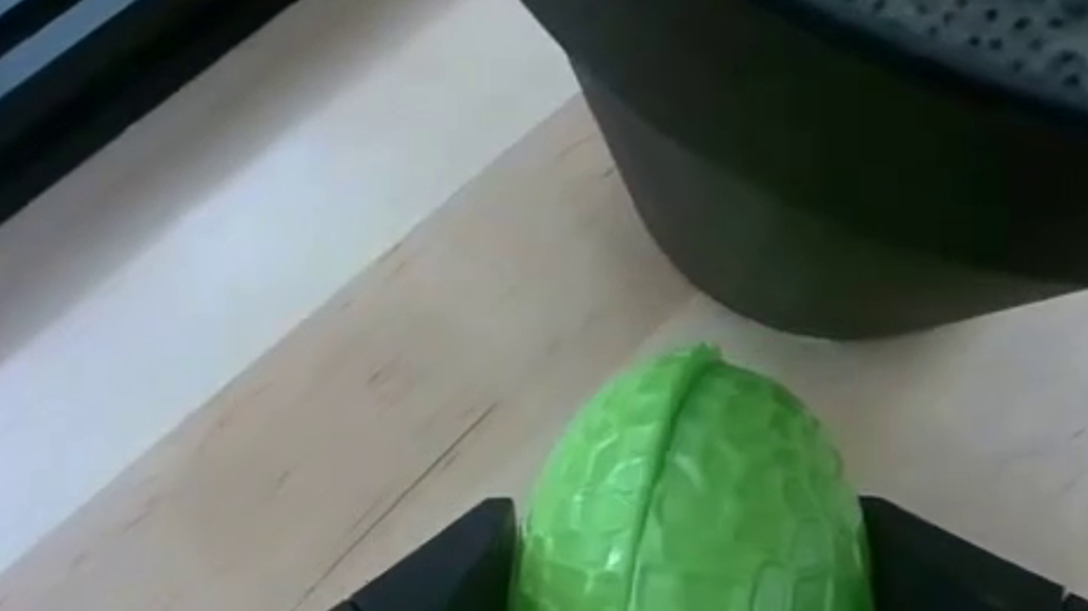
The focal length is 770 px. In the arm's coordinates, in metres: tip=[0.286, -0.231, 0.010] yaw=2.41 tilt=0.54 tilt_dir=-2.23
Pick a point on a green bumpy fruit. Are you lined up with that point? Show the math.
Green bumpy fruit: pixel (690, 598)
Where the gripper would land: (703, 531)
Error right in the image ≈ -0.003 m
Error up in the image ≈ -0.008 m
Image right, in the arm's axes = (cos(yaw), sin(yaw)) = (cos(2.41), sin(2.41)) = (-0.744, 0.668)
Image up, in the arm's axes = (-sin(yaw), cos(yaw)) = (-0.668, -0.744)
Move = error right × image right + error up × image up = -0.003 × (-0.744, 0.668) + (-0.008) × (-0.668, -0.744) = (0.008, 0.004) m
New position = tip + move = (0.286, -0.231) + (0.008, 0.004) = (0.294, -0.227) m
Length of the move = √(0.008² + 0.004²) = 0.009 m
Lined up (within 0.02 m)? 0.009 < 0.02, so yes
